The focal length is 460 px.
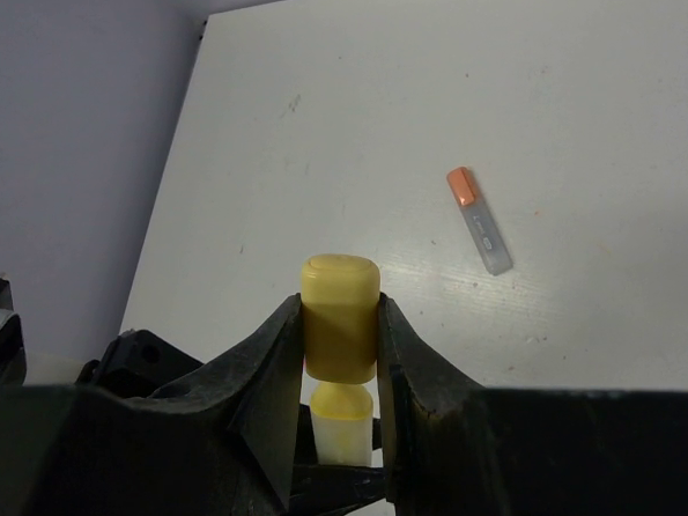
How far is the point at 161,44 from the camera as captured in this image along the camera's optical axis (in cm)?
77.4

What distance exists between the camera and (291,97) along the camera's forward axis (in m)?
0.637

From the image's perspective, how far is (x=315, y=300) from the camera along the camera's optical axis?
0.132m

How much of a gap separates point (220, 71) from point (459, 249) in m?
0.507

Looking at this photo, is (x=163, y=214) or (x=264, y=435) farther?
(x=163, y=214)

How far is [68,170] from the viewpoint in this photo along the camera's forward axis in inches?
26.92

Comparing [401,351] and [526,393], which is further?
[401,351]

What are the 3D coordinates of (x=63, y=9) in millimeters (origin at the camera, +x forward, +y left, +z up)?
(647, 400, 353)

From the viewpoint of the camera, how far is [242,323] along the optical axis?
0.606 metres

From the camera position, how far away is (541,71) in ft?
1.507

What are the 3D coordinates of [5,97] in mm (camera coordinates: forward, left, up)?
(606, 449, 212)

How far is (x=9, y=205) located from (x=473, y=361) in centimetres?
63.7

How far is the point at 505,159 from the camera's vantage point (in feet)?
1.515

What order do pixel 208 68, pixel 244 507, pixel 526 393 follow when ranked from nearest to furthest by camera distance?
pixel 526 393
pixel 244 507
pixel 208 68

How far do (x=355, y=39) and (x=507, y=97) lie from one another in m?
0.233

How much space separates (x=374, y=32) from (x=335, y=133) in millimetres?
141

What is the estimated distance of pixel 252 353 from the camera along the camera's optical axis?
0.097 m

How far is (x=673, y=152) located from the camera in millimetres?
384

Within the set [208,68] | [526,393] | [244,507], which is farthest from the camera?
[208,68]

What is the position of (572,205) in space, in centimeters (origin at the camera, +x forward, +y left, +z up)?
(41.9, -21.6, 5.0)

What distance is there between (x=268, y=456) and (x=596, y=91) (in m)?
0.472

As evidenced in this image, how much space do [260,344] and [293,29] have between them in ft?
2.189

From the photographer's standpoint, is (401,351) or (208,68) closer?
(401,351)
